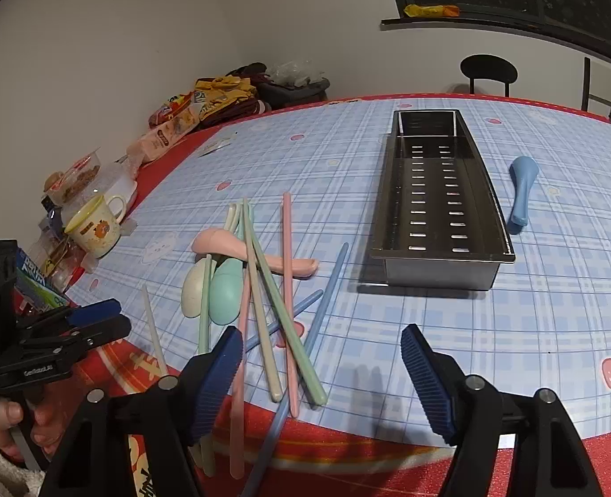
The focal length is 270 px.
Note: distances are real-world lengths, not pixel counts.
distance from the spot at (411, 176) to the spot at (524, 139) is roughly 22 centimeters
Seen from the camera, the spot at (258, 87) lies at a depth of 99 centimeters.
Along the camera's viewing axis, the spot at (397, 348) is 16 centimeters out.
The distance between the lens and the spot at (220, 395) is 8 centimeters.
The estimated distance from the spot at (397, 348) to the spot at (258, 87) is 114 centimeters.
